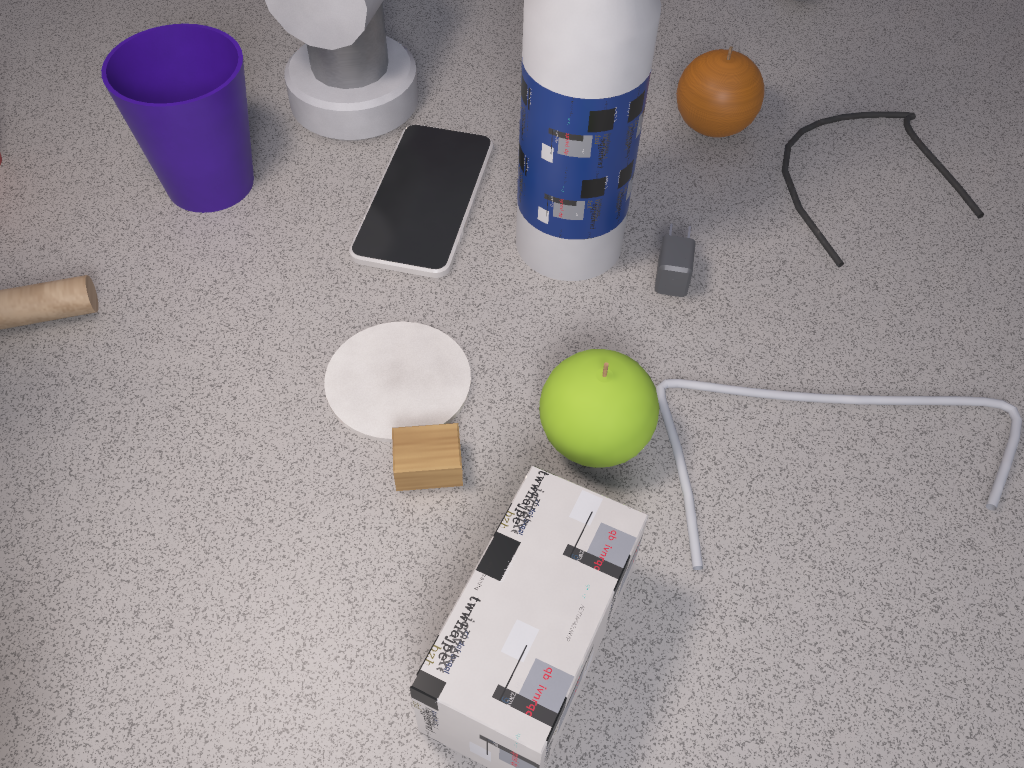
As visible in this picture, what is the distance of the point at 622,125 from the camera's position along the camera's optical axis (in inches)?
21.24

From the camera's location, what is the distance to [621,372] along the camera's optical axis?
0.51 meters

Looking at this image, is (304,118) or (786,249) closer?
(786,249)

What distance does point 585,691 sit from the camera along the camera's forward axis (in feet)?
1.54

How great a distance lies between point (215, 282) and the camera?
2.067ft

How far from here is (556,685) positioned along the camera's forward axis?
1.321 feet

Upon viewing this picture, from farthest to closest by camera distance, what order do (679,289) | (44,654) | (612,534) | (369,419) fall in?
(679,289), (369,419), (44,654), (612,534)

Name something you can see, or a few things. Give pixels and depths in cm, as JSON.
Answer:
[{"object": "block", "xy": [427, 457], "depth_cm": 52.4}, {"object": "box", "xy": [528, 624], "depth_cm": 41.9}]

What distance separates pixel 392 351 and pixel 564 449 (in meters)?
0.14

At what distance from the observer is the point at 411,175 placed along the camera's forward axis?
68.6 centimetres

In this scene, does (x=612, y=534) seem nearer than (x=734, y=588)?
Yes

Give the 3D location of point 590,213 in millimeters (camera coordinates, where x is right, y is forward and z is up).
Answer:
(50, 588, 109)

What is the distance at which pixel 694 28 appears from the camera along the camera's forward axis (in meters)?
0.82

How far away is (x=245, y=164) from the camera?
25.98 inches

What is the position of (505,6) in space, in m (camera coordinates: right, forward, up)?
(-0.006, 0.835, 0.342)

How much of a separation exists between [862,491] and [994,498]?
0.07m

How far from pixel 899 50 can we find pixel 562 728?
66.1cm

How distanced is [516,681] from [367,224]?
1.198ft
